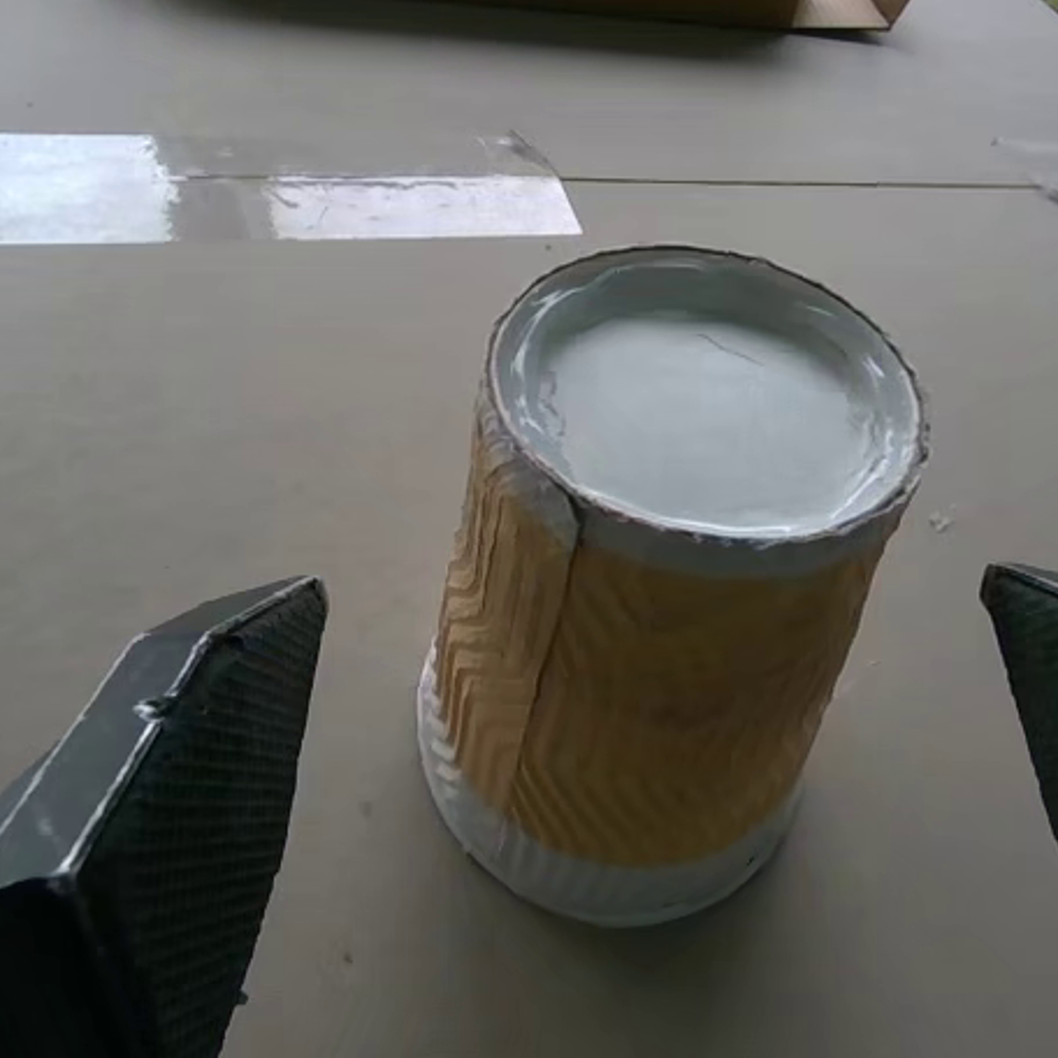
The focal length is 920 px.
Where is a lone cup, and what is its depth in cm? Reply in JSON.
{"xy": [662, 583], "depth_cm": 9.4}
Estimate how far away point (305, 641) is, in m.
0.10
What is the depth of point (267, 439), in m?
0.20
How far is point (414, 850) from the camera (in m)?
0.15
